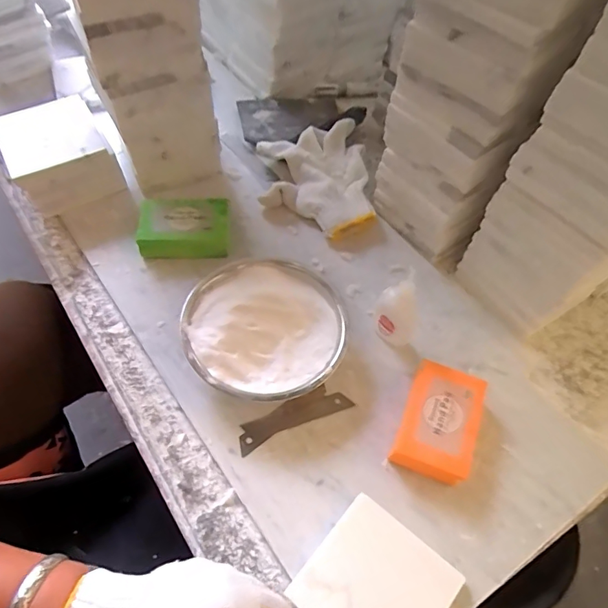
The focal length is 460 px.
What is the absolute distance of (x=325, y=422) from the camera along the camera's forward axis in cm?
41.5

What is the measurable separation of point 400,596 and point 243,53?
707mm

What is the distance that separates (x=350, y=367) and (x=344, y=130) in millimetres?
312

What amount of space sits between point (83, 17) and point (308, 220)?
10.79 inches

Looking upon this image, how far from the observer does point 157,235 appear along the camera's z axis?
498 millimetres

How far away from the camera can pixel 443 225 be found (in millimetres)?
494

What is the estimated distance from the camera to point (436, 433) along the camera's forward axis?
385mm

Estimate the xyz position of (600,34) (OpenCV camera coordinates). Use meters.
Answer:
(0.177, -0.159, 0.315)

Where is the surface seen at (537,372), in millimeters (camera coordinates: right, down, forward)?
(228, 70, 465)

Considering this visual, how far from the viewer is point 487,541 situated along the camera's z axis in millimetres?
369

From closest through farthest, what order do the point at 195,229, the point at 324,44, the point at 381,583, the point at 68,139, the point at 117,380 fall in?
the point at 381,583 → the point at 117,380 → the point at 195,229 → the point at 68,139 → the point at 324,44

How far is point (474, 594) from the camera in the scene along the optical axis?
0.346 meters

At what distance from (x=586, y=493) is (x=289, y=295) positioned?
31.5 centimetres

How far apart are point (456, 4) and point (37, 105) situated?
45.5cm

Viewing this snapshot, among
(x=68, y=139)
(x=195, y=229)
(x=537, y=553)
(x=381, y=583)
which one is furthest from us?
(x=68, y=139)

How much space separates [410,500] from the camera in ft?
1.242

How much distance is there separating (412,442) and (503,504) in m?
0.095

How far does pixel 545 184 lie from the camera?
39.2 centimetres

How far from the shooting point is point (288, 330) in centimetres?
44.2

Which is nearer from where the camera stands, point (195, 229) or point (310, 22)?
point (195, 229)

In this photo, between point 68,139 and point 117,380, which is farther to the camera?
point 68,139

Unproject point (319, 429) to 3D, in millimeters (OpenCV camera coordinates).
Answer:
(13, 115, 411)

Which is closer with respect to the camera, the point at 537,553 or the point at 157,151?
the point at 537,553
